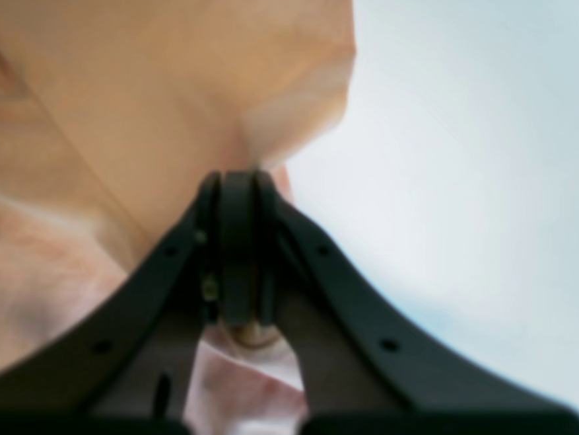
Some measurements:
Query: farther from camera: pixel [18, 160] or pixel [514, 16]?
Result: pixel [514, 16]
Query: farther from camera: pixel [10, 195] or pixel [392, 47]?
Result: pixel [392, 47]
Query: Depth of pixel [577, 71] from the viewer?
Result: 181 mm
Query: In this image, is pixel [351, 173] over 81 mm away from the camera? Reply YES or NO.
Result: YES
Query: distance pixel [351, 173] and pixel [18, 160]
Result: 140 mm
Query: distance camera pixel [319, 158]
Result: 165 mm
